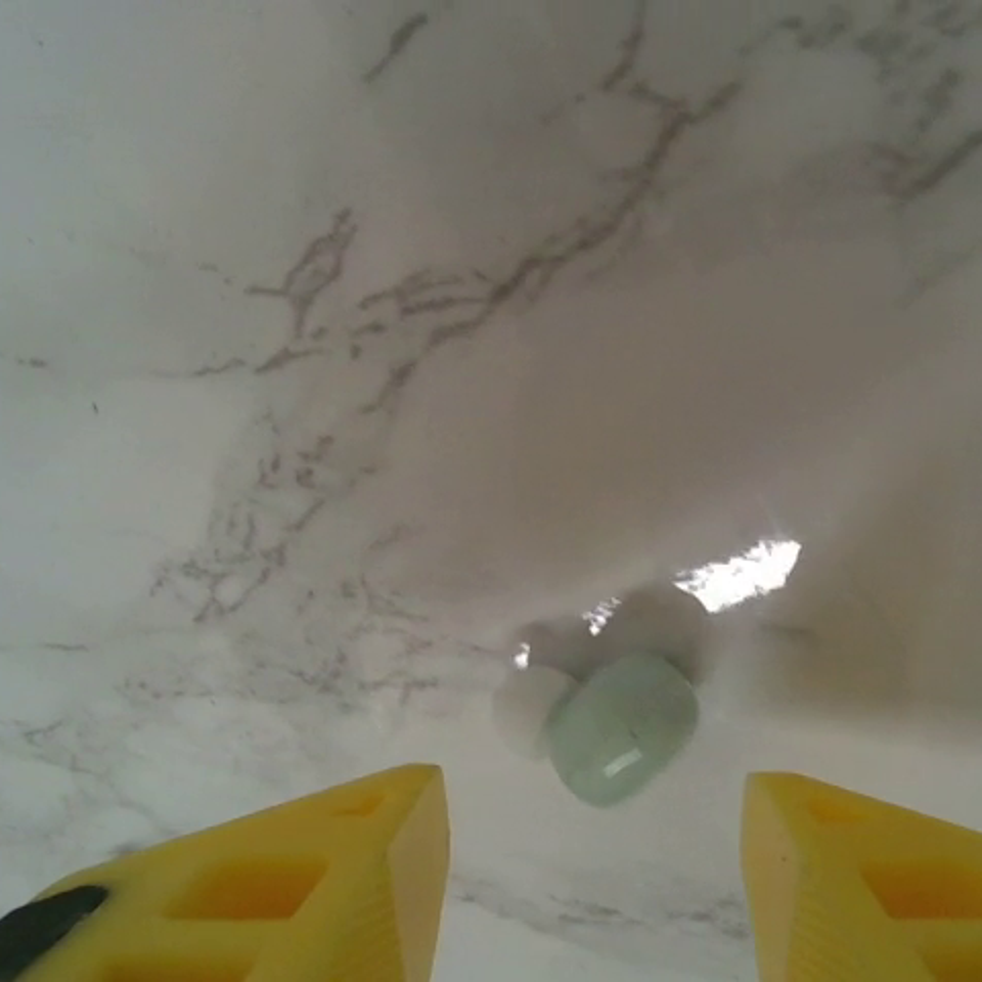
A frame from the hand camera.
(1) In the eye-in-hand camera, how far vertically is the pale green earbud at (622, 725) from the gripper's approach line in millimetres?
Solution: up: 5
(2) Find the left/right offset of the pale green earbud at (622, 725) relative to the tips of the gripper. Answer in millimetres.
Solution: right: 3
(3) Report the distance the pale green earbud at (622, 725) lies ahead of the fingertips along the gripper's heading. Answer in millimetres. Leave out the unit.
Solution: 7
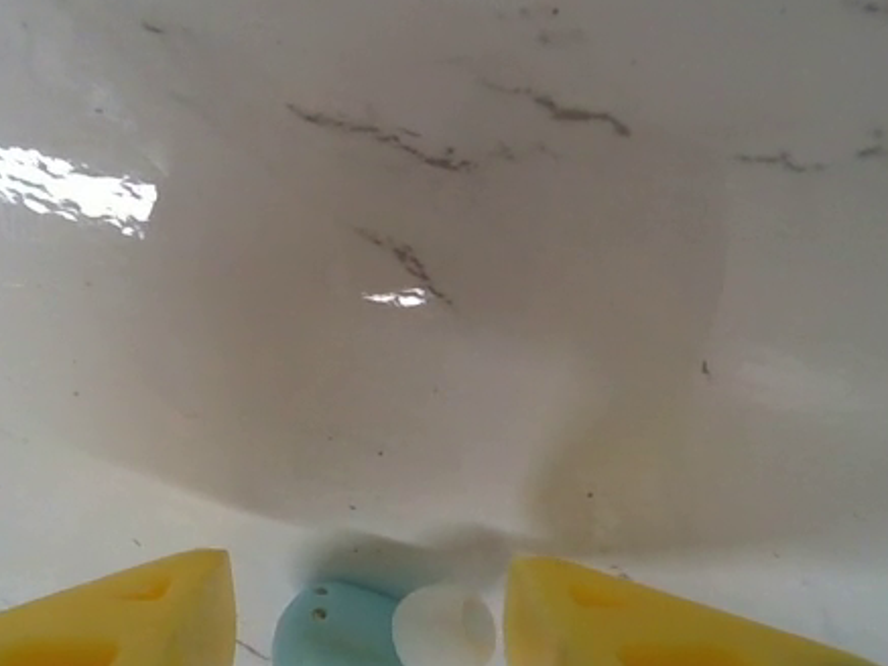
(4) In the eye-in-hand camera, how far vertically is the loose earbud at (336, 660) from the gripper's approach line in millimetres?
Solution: down: 9
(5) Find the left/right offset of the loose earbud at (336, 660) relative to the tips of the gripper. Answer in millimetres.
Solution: left: 4
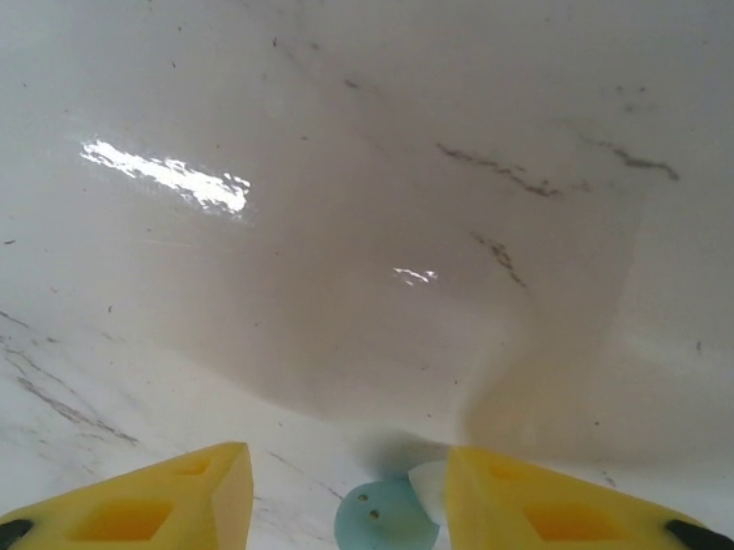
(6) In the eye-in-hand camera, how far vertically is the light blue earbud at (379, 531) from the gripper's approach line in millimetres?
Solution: down: 13
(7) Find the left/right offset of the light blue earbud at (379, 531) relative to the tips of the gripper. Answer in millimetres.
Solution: right: 6
